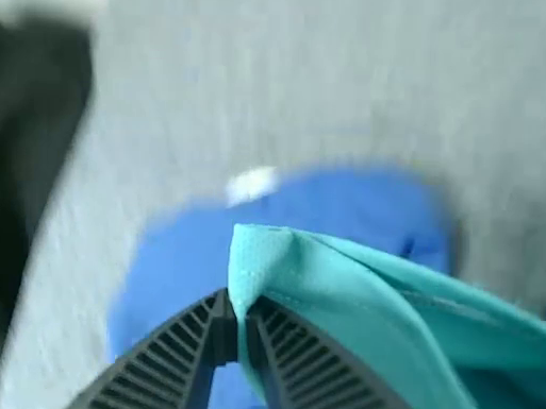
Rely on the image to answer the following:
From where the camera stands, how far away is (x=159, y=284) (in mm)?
288

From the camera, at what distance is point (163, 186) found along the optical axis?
0.396 m

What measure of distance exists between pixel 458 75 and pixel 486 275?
13.1 centimetres

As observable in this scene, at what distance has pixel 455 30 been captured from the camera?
32.6cm

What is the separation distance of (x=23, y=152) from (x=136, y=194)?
13.8cm

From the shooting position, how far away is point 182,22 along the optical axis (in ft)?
1.457

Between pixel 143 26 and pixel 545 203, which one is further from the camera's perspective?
pixel 143 26

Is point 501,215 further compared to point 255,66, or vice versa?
point 255,66

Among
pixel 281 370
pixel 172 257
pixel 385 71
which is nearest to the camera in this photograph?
pixel 281 370

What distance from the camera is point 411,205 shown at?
253 millimetres

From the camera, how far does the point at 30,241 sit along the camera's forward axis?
449 millimetres

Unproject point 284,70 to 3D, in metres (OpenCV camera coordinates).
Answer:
(0.009, -0.104, 0.378)

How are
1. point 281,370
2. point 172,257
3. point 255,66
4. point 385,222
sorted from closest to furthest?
point 281,370
point 385,222
point 172,257
point 255,66

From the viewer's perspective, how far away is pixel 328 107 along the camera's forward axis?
0.350 metres

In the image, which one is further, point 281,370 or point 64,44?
point 64,44

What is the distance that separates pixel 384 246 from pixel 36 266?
12.85 inches

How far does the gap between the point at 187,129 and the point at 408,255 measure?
0.225m

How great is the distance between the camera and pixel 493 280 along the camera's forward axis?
0.879 ft

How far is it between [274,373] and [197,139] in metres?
0.316

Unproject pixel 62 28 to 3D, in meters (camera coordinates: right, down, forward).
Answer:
(-0.213, -0.178, 0.490)

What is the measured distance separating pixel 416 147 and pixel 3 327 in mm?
396

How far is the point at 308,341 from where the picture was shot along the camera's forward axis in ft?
0.350

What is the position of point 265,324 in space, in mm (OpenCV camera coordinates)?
(-2, 29, 116)
